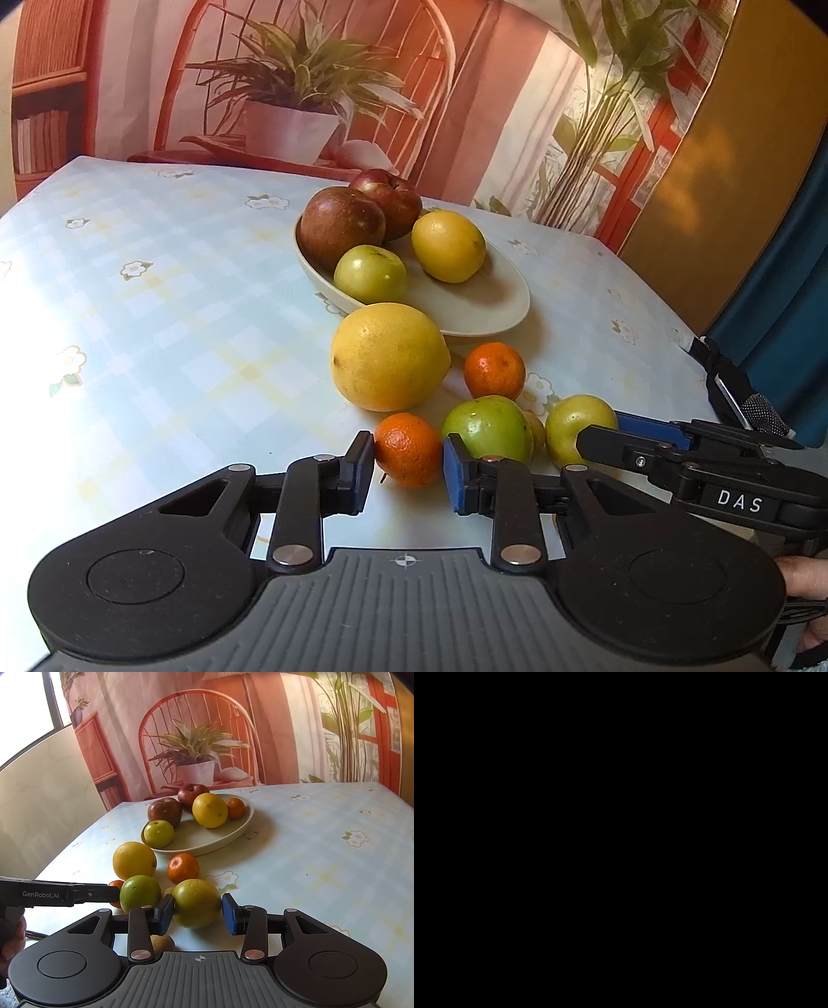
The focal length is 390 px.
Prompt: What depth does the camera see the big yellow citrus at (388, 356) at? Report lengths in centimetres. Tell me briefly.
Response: It's roughly 16.7 cm from the lens.

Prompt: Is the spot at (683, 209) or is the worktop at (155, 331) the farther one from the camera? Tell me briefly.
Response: The spot at (683, 209) is further away.

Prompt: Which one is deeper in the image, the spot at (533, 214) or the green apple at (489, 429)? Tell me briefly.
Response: Probably the spot at (533, 214).

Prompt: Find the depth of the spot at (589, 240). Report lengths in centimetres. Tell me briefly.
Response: Roughly 58.4 cm from the viewpoint.

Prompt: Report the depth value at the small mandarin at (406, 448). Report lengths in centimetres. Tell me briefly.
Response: I'd say 13.6 cm.

